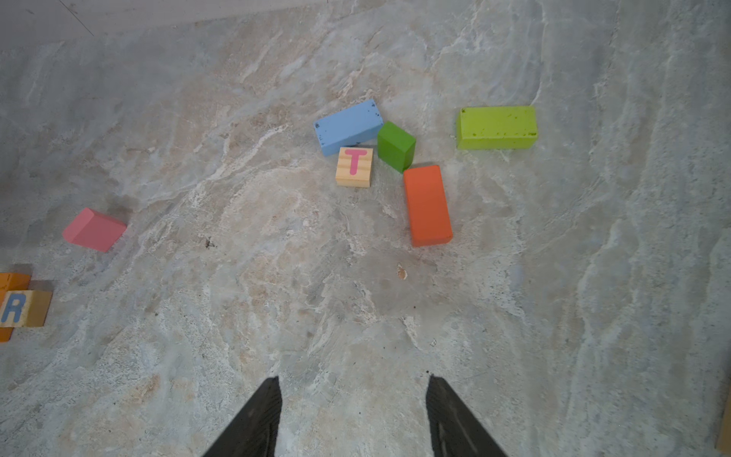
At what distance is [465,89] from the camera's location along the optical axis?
9.80 inches

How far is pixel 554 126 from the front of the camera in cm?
22.8

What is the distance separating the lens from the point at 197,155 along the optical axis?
10.47 inches

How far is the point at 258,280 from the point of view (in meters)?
0.223

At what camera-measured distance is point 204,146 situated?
268 mm

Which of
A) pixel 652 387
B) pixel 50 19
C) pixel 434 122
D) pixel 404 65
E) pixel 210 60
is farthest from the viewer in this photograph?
pixel 50 19

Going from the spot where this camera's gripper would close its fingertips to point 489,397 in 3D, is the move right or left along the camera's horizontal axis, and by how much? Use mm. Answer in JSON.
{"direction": "right", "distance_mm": 98}

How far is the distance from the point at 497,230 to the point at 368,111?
151 mm

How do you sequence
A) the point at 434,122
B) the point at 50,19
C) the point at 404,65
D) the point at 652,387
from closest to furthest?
the point at 652,387 → the point at 434,122 → the point at 404,65 → the point at 50,19

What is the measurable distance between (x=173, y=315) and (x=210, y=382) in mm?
65

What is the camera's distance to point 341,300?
210 mm

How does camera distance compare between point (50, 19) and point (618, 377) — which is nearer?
point (618, 377)

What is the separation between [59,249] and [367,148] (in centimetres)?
31.9

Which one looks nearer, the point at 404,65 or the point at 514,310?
the point at 514,310

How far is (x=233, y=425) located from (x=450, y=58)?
323mm

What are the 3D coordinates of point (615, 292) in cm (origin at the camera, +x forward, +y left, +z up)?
(18.8, -19.4, -3.1)

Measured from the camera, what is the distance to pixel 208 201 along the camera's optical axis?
0.250 metres

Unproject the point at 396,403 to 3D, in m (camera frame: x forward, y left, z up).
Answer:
(0.186, -0.033, -0.106)

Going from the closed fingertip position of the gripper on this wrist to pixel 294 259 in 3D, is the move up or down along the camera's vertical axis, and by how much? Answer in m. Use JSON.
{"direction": "up", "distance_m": 0.039}

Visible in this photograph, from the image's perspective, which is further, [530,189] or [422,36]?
[422,36]

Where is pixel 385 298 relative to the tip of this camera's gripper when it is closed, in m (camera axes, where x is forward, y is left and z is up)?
(0.112, -0.027, 0.011)

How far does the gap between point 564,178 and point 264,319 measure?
0.898 feet

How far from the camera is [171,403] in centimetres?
20.4

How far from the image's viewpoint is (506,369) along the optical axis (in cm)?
18.3

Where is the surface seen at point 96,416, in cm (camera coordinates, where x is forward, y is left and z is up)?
(20.8, 21.0, -12.9)

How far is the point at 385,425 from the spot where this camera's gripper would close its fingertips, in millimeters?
116

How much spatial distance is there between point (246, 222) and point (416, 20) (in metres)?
0.271
